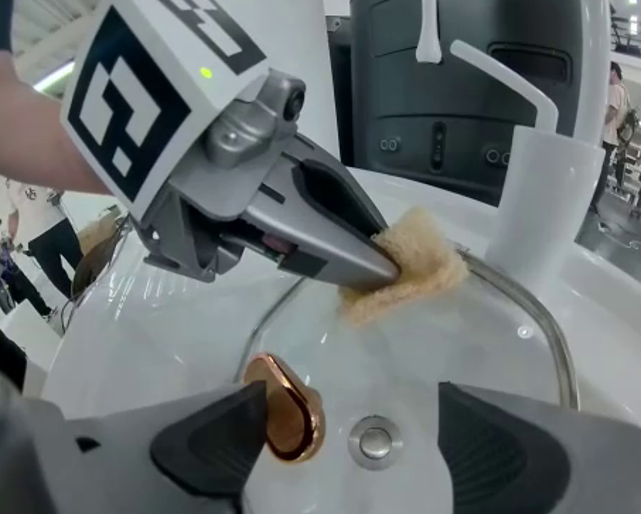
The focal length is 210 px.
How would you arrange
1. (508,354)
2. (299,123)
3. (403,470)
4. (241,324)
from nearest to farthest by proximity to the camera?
(508,354) → (403,470) → (241,324) → (299,123)

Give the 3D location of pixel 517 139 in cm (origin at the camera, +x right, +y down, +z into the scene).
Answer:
(11.3, -7.5, 8.7)

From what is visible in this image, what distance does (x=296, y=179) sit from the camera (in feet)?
0.42

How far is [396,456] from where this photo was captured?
16.5 centimetres

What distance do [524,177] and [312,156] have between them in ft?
0.44

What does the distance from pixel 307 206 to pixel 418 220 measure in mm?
72

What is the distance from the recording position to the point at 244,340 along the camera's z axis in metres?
0.26

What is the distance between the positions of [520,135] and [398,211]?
0.604ft

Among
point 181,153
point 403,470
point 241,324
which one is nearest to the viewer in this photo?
point 181,153

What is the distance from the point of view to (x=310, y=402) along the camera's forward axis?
0.09 meters

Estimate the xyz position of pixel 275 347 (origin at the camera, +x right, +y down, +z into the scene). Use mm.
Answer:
(-59, 113, 253)

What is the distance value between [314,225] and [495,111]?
379 millimetres

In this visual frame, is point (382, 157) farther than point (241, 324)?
Yes

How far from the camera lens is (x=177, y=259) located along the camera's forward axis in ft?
0.40

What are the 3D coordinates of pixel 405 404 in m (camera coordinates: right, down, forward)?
(0.097, 0.173, 0.201)

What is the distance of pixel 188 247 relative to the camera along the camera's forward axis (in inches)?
4.52

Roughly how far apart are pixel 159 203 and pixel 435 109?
445 mm

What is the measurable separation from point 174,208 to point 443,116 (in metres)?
0.43

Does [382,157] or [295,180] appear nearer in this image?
[295,180]

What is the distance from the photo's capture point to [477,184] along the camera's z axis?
1.046 ft

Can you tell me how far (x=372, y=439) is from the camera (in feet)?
0.61

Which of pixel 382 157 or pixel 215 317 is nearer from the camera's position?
pixel 215 317

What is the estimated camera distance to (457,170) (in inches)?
13.38
